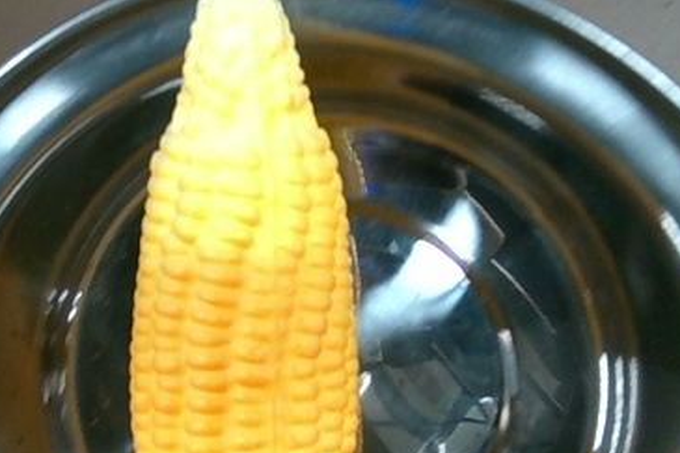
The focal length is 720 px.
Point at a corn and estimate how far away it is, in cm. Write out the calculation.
Location: (244, 364)
Edge pixels: (133, 340), (354, 340)
Size in the image = 354 - 133 = 221 px
Actual size ≈ 3.9 cm
Depth = focal length · actual size / size in the image = 720 · 3.9 / 221 = 12.7 cm
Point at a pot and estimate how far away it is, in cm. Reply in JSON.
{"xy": [606, 388], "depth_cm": 19.6}
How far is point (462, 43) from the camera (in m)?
0.163
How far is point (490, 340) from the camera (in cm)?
21.6
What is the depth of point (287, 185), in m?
0.120
